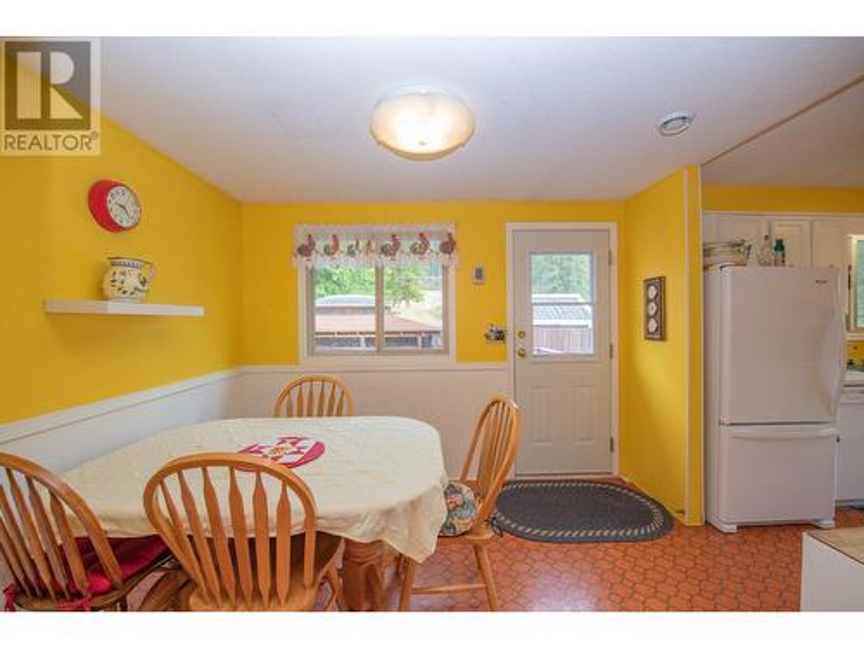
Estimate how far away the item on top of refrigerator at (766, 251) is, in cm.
235.7
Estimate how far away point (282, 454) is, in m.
1.561
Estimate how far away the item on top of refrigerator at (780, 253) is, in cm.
234.6
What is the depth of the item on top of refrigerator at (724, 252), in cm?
221.5
